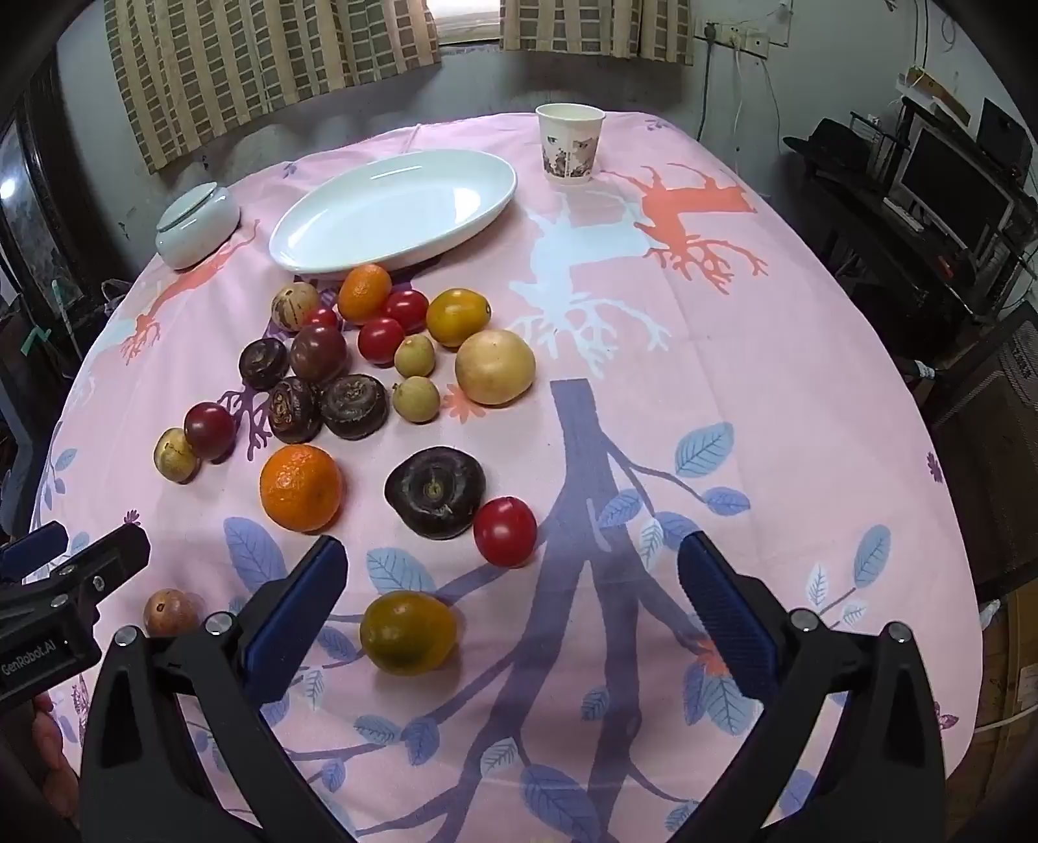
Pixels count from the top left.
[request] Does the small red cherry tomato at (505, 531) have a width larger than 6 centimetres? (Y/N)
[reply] N
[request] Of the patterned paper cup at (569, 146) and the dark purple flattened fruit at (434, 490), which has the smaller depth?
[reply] The dark purple flattened fruit.
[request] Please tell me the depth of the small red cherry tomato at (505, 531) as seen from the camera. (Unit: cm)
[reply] 17.3 centimetres, roughly.
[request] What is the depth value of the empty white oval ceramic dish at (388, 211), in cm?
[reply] Depth: 36.5 centimetres.
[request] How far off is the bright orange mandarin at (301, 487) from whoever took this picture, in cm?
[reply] I'd say 17.4 centimetres.
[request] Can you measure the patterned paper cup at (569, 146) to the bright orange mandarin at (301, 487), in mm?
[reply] Straight line: 384 millimetres.
